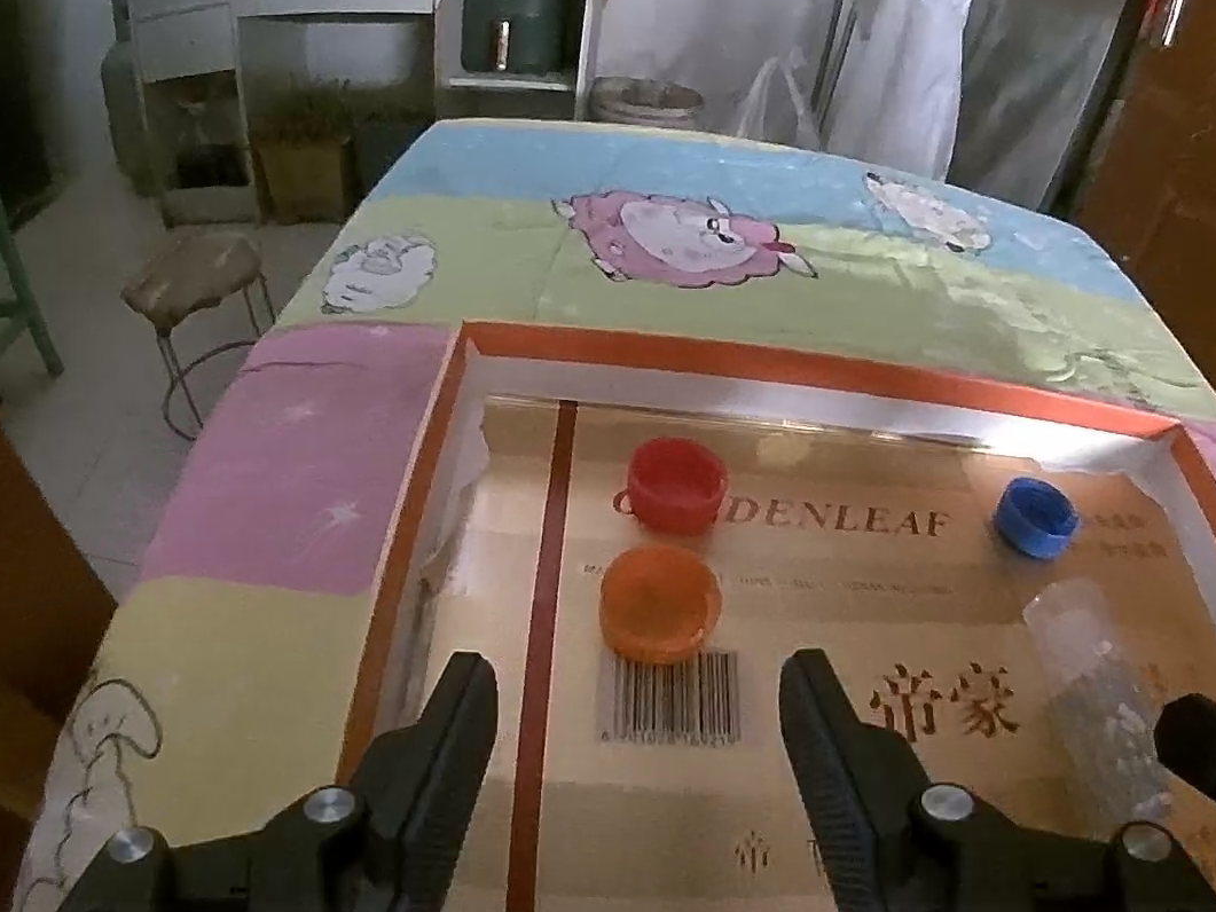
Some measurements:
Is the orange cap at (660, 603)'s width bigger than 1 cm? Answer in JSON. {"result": true}
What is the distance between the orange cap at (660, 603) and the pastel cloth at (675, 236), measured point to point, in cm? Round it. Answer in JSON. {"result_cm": 23}
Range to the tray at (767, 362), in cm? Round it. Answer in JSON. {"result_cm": 23}
